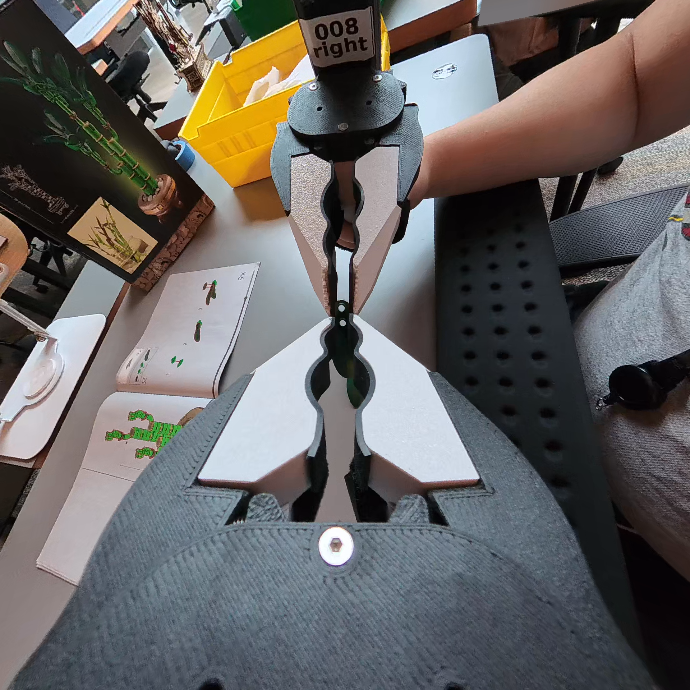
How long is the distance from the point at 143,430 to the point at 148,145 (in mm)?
386

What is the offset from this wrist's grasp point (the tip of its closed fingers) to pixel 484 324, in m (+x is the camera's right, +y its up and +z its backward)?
(0.116, 0.003, -0.087)

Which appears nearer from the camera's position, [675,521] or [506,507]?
[506,507]

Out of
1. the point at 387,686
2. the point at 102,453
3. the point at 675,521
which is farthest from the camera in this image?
the point at 102,453

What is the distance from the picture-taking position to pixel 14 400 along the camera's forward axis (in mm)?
453

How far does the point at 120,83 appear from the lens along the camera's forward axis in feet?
6.89

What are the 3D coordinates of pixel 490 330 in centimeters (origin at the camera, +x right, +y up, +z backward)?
(11.9, 1.2, -23.6)

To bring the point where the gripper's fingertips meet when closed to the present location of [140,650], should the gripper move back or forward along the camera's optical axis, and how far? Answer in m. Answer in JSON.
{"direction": "back", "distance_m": 0.113}

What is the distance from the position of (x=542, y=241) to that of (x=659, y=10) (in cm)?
17.6

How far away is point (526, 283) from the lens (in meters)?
0.24

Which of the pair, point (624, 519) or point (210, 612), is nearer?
point (210, 612)

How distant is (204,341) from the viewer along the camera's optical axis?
373mm

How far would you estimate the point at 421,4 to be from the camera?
20.21 inches

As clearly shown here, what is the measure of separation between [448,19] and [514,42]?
42.7cm

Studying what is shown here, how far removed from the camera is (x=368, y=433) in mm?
75

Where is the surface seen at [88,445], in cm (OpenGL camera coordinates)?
(-32.0, -12.5, -36.1)

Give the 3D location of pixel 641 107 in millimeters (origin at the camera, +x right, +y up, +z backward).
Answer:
(252, 202, -246)

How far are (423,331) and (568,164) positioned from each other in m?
0.21

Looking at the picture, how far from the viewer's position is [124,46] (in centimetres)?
175.2

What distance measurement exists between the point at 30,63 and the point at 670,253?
0.61 m

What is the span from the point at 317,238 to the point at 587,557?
0.773 feet

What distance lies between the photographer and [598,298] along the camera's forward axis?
283mm

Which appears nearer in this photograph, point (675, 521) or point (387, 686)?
point (387, 686)

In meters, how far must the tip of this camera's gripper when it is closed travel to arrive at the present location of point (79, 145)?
0.44

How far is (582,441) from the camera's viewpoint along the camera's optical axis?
18.8cm

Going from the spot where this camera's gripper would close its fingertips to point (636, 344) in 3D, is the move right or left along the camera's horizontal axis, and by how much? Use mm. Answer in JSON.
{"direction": "right", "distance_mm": 213}

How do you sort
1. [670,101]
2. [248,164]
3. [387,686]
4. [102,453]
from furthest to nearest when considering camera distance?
[248,164] > [102,453] > [670,101] > [387,686]
